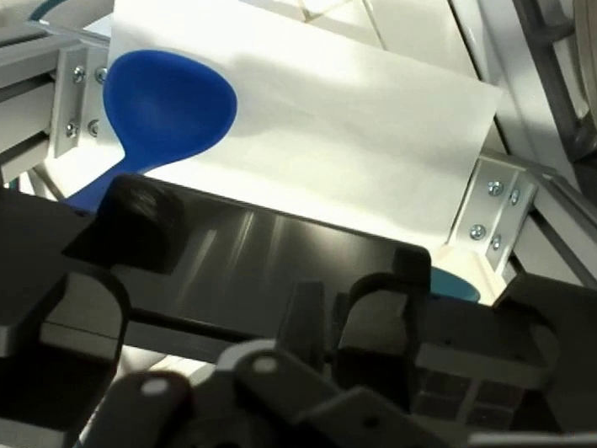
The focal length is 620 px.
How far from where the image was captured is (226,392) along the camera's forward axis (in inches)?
4.60

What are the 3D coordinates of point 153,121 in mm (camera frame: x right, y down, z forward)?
(-98, -70, 441)

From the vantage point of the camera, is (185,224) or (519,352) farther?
(185,224)

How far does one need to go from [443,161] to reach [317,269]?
243 millimetres

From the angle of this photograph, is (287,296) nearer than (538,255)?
Yes

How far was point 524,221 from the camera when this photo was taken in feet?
1.497

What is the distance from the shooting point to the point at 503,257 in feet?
1.555

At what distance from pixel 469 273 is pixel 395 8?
22.6 centimetres

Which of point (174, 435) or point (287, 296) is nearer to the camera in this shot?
point (174, 435)

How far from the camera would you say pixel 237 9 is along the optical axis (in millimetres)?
443

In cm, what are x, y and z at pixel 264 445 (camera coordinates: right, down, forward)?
(-0.6, 4.1, 11.5)

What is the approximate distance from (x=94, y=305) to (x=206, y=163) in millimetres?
281

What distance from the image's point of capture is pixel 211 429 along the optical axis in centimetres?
11.3

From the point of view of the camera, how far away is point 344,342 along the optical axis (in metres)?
0.274

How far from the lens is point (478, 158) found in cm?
48.1

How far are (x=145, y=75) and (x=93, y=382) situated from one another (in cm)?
27.1

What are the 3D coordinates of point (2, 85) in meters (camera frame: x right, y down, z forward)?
(-0.163, -0.078, 0.370)

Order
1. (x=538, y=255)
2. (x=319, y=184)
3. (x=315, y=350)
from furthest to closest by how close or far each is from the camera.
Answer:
(x=319, y=184) > (x=538, y=255) > (x=315, y=350)

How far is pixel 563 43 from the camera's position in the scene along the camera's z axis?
485mm

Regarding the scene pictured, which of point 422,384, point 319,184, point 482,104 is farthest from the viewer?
point 319,184

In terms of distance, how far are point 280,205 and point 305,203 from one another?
2.0 cm

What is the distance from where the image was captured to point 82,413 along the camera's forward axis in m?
0.210
